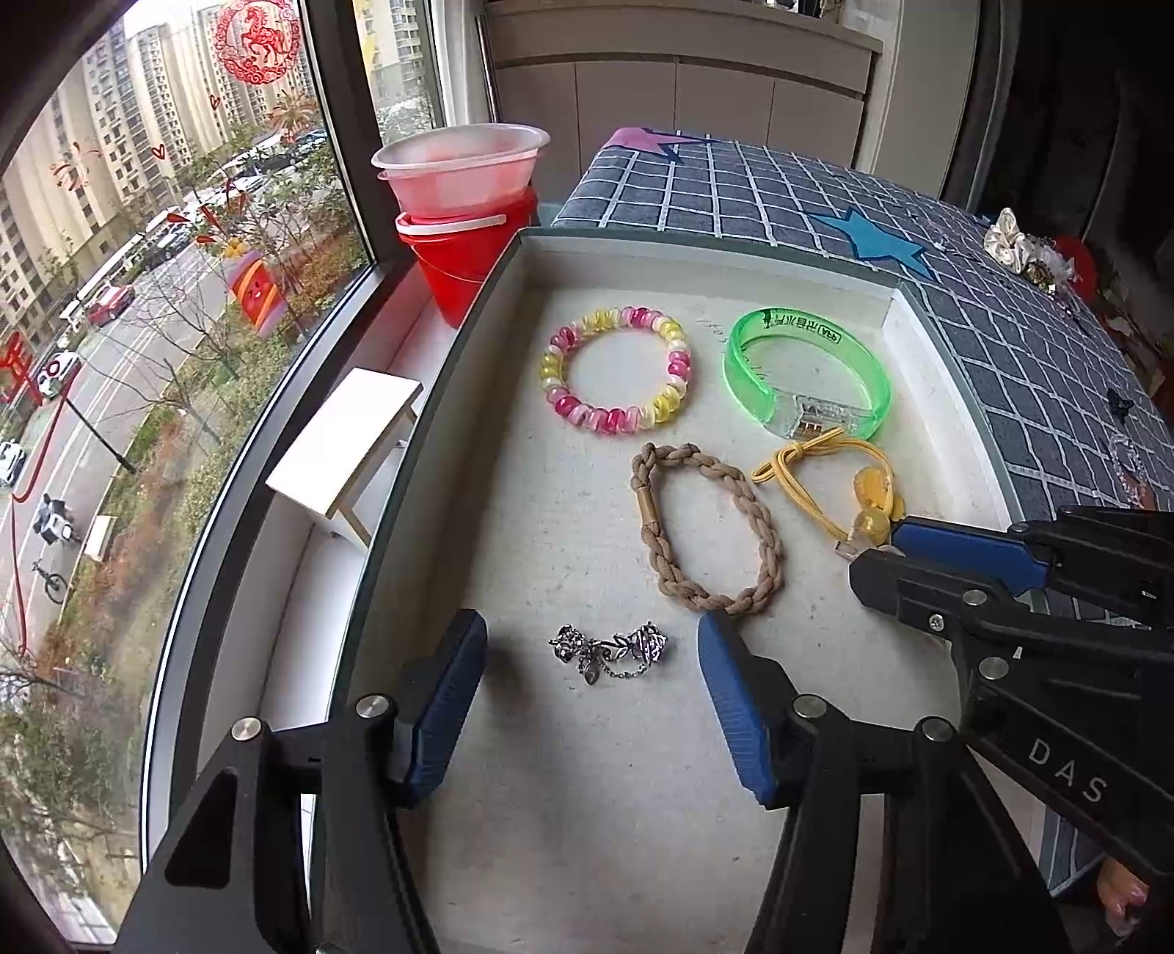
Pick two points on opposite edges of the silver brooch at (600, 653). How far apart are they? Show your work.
Physical size ≈ 3.1 cm
Edges: (554, 656), (664, 651)
Size in pixels = √((664 − 554)² + (656 − 651)²) = 110 px
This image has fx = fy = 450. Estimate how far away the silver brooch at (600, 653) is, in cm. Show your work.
Distance = focal length × physical size / size in pixels = 450 × 3.1 / 110 = 12.7 cm
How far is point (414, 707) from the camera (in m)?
0.077
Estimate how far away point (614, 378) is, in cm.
18.1
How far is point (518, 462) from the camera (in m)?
0.161
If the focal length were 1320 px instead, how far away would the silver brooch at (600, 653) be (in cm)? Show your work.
Distance = focal length × physical size / size in pixels = 1320 × 3.1 / 110 = 37.2 cm
